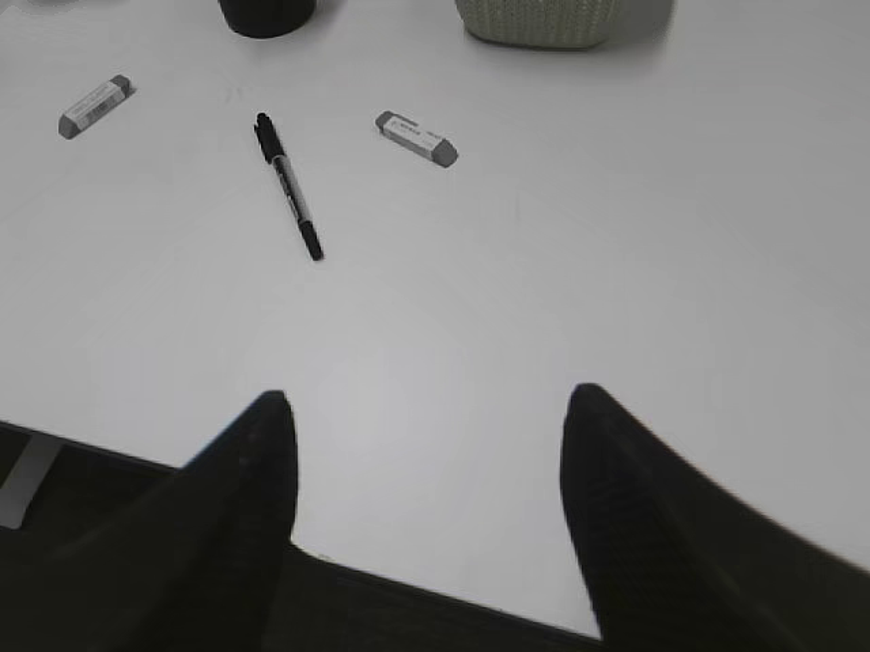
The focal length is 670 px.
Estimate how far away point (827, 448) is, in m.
0.34
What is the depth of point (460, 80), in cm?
50.3
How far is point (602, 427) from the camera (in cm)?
10.1
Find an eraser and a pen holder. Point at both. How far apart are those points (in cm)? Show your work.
Eraser: at (394, 125), depth ~ 47.0 cm
Pen holder: at (533, 23), depth ~ 48.9 cm
Gap across the image ~ 12.7 cm
Depth gap = 48.9 - 47.0 = 1.9 cm
Total distance = sqrt(gap across the image**2 + depth gap**2) = sqrt(12.7**2 + 1.9**2) = 12.8 cm
